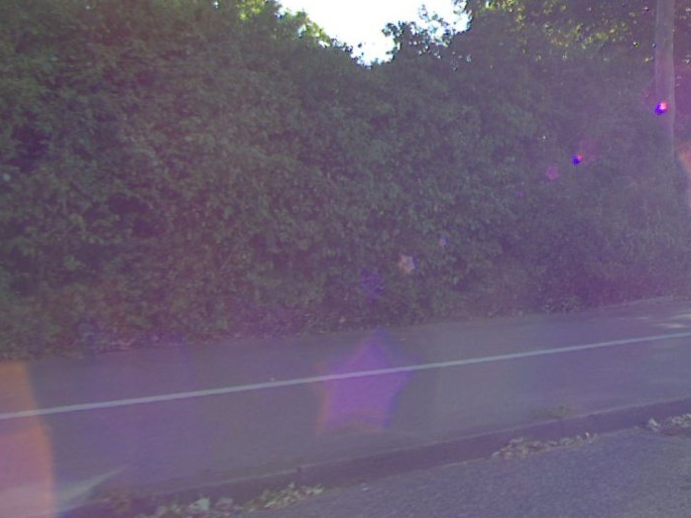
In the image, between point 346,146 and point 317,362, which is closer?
point 317,362

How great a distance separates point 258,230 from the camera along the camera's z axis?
9.84 metres

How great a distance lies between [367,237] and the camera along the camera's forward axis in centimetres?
1018

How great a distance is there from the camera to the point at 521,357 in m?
8.39

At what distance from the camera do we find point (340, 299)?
32.6 feet

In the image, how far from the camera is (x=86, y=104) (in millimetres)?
8638

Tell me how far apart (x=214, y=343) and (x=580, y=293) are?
15.9 feet

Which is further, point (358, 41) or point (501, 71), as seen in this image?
point (501, 71)

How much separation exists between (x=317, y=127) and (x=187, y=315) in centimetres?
227

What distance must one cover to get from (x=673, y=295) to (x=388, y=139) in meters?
4.62

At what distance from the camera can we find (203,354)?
8441mm

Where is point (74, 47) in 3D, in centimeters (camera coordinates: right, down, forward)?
(-246, -189, 941)

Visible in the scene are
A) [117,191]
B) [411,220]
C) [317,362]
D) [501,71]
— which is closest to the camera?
[317,362]

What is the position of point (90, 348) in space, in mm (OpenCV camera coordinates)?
(-2040, 687, 8430)

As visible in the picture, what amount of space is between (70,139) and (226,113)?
5.10 ft

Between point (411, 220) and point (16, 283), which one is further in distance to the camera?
point (411, 220)

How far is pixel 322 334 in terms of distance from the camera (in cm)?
942

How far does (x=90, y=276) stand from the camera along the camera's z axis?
883 cm

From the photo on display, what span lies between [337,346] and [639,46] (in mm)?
9581

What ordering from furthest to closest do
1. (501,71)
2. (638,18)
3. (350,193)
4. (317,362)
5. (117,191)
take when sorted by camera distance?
(638,18), (501,71), (350,193), (117,191), (317,362)

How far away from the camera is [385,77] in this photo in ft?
37.8

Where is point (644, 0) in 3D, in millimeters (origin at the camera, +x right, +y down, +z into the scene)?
(5053, -4200, 15947)

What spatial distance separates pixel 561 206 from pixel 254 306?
393cm
